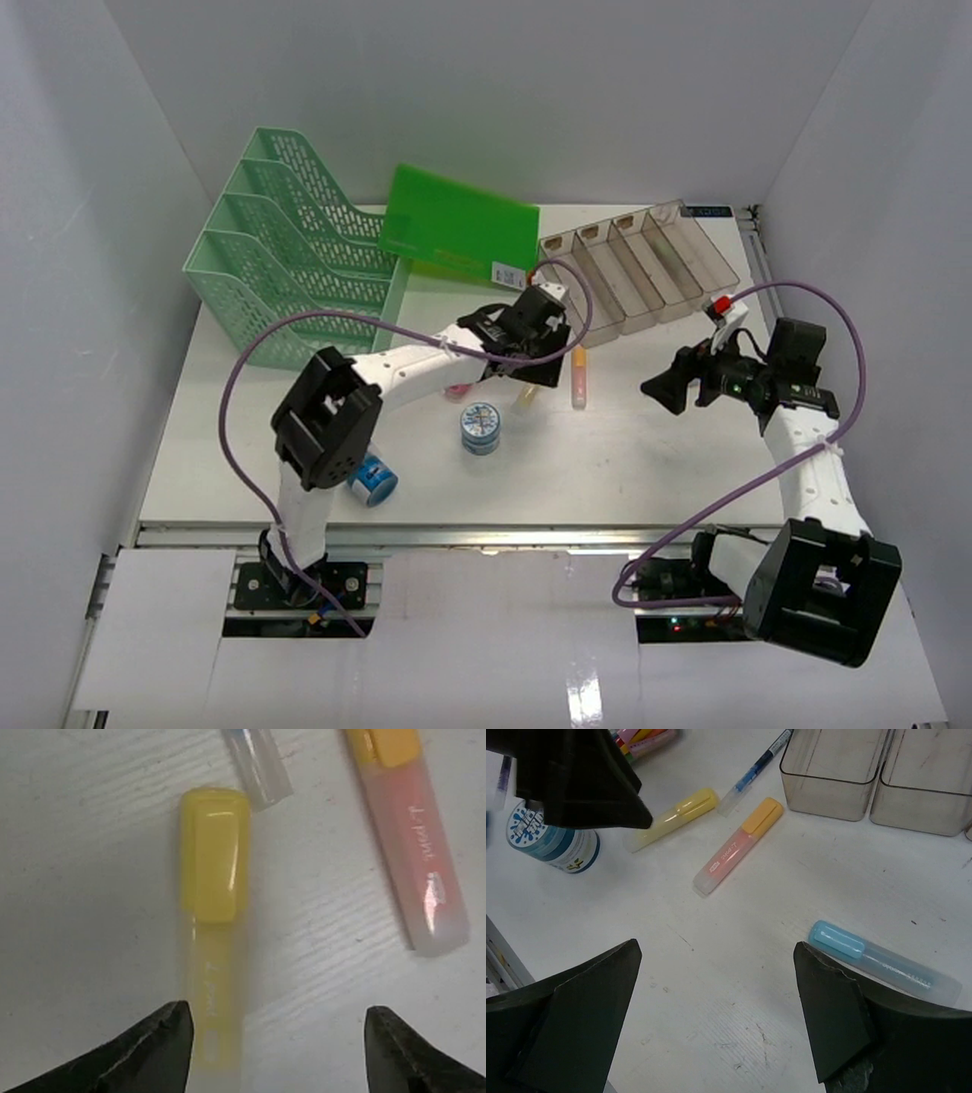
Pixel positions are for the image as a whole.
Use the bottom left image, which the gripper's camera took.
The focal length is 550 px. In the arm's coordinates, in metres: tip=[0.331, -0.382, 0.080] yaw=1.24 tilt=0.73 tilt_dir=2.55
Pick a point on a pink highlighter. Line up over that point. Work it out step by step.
Pink highlighter: at (403, 798)
Spot straight below the gripper: (247, 971)
Gap right in the picture: about 0.054 m
Gap up in the picture: about 0.063 m
Picture right, in the arm's axes = (cos(yaw), sin(yaw)) = (cos(1.24), sin(1.24)) = (0.325, 0.946)
Picture up, in the arm's axes = (-sin(yaw), cos(yaw)) = (-0.946, 0.325)
Move = gap right * picture right + gap up * picture up = 0.054 * (0.325, 0.946) + 0.063 * (-0.946, 0.325) = (-0.042, 0.072) m
New position = tip + move = (0.331, -0.382) + (-0.042, 0.072) = (0.289, -0.310) m
Distance to move = sqrt((-0.042)^2 + 0.072^2) = 0.083 m
Lined up to begin with (within 0.02 m)? 0.083 >= 0.02, so no
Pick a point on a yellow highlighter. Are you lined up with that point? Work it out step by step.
Yellow highlighter: at (210, 937)
Spot straight below the gripper: (247, 971)
Gap right in the picture: about -0.015 m
Gap up in the picture: about 0.015 m
Picture right, in the arm's axes = (cos(yaw), sin(yaw)) = (cos(1.24), sin(1.24)) = (0.325, 0.946)
Picture up, in the arm's axes = (-sin(yaw), cos(yaw)) = (-0.946, 0.325)
Move = gap right * picture right + gap up * picture up = -0.015 * (0.325, 0.946) + 0.015 * (-0.946, 0.325) = (-0.019, -0.009) m
New position = tip + move = (0.331, -0.382) + (-0.019, -0.009) = (0.312, -0.391) m
Distance to move = sqrt((-0.019)^2 + (-0.009)^2) = 0.021 m
Lined up (within 0.02 m)? 0.021 >= 0.02, so no
